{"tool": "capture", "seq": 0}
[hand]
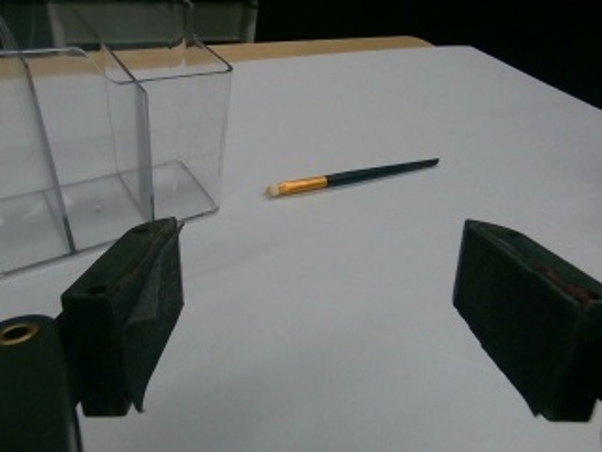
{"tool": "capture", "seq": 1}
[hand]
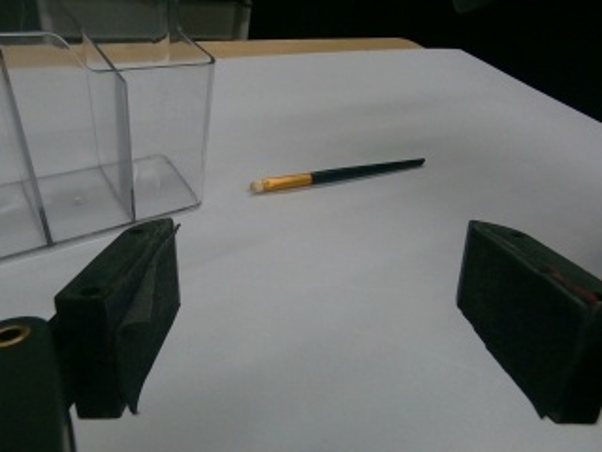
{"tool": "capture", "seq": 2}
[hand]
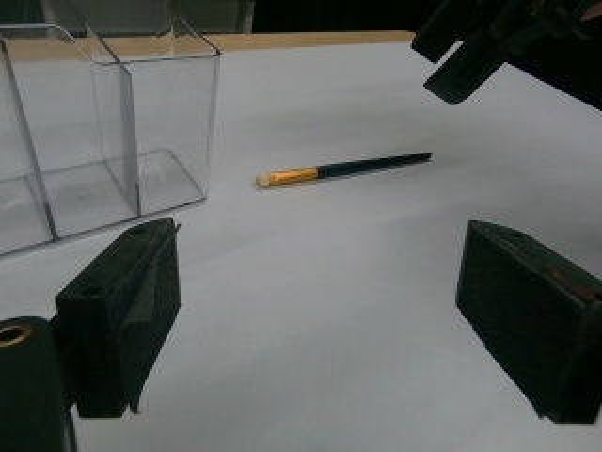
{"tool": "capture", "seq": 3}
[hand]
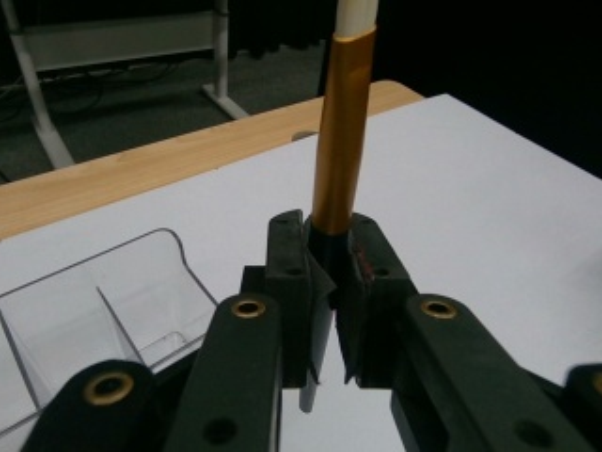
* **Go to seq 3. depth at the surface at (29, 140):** 147.1 centimetres
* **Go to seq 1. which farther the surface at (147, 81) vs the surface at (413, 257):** the surface at (413, 257)
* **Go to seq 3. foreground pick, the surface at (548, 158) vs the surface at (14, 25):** the surface at (548, 158)
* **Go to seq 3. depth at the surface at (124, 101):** 175.0 centimetres
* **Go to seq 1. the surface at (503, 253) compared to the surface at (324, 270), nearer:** the surface at (503, 253)
